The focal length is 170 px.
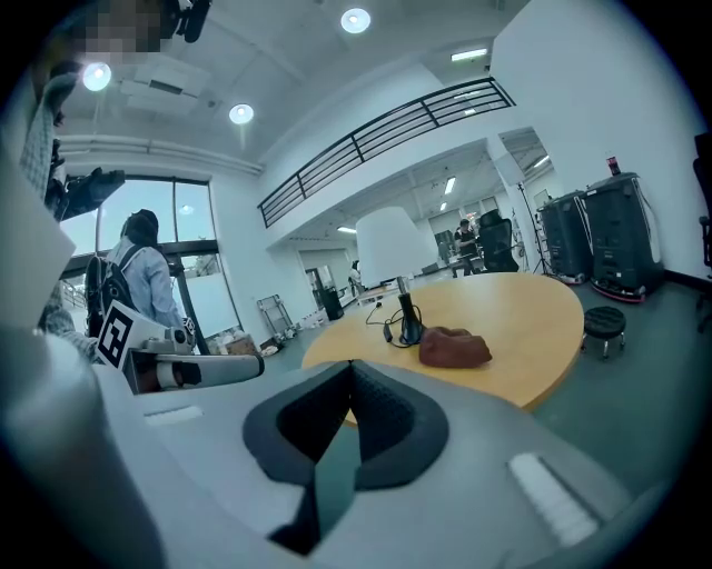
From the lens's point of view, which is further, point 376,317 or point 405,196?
point 405,196

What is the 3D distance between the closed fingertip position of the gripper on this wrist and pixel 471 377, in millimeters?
270

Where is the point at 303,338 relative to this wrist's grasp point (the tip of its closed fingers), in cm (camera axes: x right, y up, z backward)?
(-103.3, -115.9, -316.2)

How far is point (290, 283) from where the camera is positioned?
4.41m

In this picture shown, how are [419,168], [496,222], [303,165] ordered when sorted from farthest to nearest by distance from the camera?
[303,165]
[419,168]
[496,222]

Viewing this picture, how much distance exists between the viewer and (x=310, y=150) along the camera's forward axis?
3166mm

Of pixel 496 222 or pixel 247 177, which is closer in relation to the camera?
pixel 496 222

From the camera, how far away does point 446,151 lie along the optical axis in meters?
2.03

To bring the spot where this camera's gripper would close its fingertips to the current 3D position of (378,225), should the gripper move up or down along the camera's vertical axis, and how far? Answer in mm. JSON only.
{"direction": "up", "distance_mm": 180}

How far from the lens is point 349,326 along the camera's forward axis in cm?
76.6

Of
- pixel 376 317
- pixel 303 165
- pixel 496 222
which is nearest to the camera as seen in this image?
pixel 376 317

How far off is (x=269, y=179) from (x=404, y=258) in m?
5.00

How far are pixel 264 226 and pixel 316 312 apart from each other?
9.244 feet

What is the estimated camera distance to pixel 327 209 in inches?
123.00

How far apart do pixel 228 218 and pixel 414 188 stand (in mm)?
4406

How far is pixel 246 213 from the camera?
3.71 metres

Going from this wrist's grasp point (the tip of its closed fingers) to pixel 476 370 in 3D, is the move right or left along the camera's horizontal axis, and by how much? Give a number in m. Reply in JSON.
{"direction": "right", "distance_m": 0.227}

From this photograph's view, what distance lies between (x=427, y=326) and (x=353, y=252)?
6.44 m

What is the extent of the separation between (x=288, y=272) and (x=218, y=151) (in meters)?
3.73

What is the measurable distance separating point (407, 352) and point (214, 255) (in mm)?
4269

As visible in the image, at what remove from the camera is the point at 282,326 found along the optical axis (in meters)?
3.67

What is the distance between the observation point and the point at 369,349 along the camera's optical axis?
0.48m

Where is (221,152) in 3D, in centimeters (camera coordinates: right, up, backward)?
(-331.3, 319.8, -293.9)

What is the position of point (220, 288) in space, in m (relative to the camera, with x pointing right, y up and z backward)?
(-2.843, -0.188, -3.040)

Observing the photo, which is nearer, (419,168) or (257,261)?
(419,168)

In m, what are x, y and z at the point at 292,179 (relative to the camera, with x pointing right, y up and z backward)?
(-1.442, 2.348, -3.455)

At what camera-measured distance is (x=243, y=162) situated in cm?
351.2
